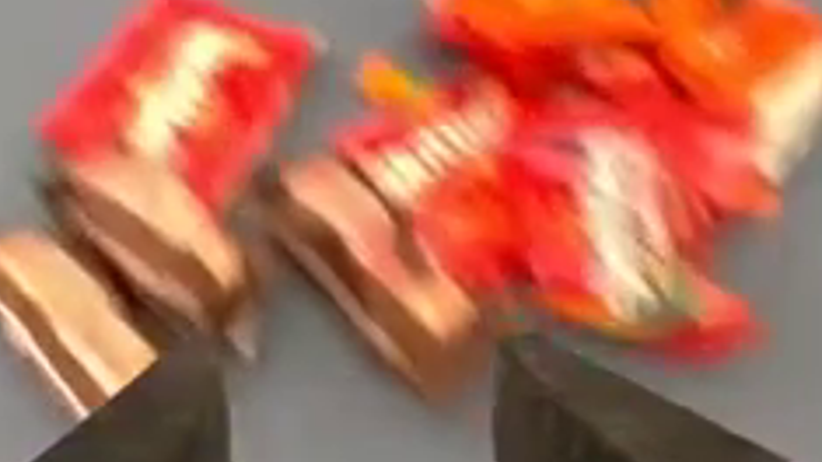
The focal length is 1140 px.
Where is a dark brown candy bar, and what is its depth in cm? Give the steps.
Position in the image: (71, 330)
Opposite edges: (14, 341), (93, 272)
Size in pixels = √((93 − 14)² + (341 − 272)²) = 105 px
True size ≈ 3.2 cm
Depth = focal length × true size / size in pixels = 1140 × 3.2 / 105 = 34.7 cm
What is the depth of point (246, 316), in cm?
34.2
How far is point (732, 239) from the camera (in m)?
0.355
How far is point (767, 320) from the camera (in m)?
0.341
